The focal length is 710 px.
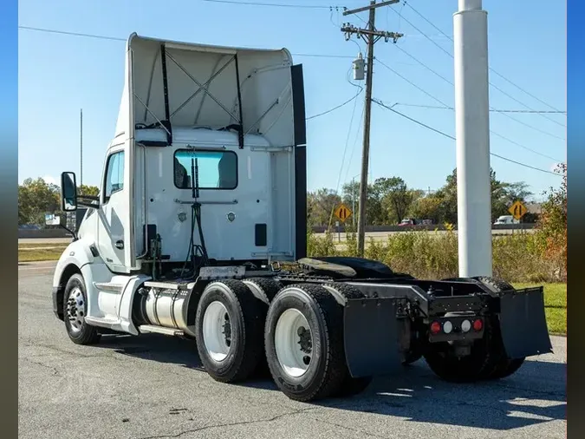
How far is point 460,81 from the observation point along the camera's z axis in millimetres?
13109

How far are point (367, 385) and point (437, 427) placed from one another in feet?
3.98

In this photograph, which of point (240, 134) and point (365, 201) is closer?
point (240, 134)

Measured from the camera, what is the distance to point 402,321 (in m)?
7.00

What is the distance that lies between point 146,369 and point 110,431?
294 cm

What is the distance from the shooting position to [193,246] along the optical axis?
10.3 meters

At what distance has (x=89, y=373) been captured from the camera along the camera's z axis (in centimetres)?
855

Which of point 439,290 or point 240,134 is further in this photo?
point 240,134

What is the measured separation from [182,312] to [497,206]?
6157cm

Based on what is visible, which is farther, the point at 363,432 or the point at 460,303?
the point at 460,303

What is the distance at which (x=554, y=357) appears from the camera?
9.41 metres

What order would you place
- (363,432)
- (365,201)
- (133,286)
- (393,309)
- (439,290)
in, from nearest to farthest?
(363,432) → (393,309) → (439,290) → (133,286) → (365,201)

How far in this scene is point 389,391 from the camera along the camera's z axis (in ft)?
24.6

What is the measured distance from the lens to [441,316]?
7.12 meters

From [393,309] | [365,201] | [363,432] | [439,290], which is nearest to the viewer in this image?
[363,432]

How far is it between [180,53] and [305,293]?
5.20 m

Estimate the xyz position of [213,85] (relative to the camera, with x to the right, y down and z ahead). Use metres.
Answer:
(-1.23, -2.08, 11.02)

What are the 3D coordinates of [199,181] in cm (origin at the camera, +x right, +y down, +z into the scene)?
(-135, -55, 1034)

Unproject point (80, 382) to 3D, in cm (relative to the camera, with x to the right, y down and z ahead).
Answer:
(-240, 183, 800)

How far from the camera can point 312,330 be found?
265 inches

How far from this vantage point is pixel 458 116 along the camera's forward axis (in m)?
13.2

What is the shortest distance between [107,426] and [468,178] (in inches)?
353

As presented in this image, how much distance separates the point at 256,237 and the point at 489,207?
5021mm
